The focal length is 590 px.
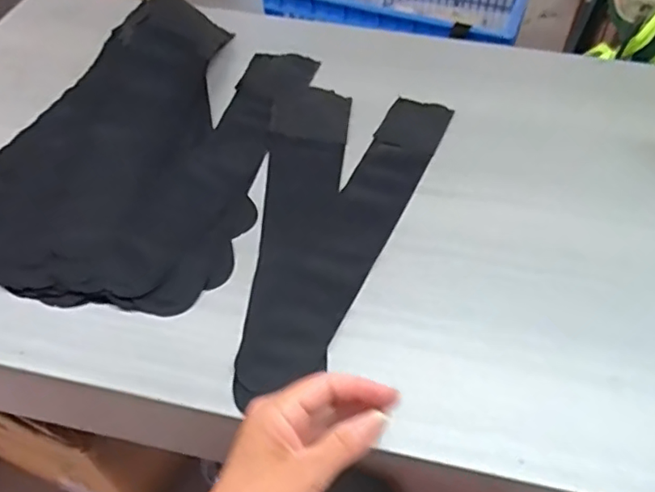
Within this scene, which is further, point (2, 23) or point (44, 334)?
point (2, 23)

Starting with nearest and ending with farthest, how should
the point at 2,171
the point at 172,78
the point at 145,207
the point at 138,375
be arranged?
the point at 138,375, the point at 145,207, the point at 2,171, the point at 172,78

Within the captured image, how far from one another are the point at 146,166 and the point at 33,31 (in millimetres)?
351

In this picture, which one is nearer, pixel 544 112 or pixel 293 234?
pixel 293 234

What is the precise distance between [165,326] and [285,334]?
0.355 feet

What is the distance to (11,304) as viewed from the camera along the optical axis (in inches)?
21.08

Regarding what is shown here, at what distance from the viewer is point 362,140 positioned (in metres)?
0.69

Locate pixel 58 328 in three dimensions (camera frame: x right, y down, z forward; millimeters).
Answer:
(-238, 73, 523)

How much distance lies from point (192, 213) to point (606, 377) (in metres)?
0.41

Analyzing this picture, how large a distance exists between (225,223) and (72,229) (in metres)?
0.14

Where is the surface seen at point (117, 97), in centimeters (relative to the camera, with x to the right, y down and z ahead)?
(-23.6, -16.7, 66.6)

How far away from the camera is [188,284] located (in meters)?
0.55

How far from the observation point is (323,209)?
2.034ft

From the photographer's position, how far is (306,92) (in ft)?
2.42

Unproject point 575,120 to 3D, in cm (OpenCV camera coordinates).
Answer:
(28.6, -14.5, 68.2)

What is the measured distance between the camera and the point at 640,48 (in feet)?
2.80

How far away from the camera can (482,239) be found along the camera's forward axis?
592mm

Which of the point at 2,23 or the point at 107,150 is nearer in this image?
the point at 107,150

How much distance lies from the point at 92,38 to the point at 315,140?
310mm

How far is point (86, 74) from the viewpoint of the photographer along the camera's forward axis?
0.72 m

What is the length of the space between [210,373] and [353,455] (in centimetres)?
18.2

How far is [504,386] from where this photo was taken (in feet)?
1.63

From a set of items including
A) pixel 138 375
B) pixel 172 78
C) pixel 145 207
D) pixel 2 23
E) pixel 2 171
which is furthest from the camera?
pixel 2 23
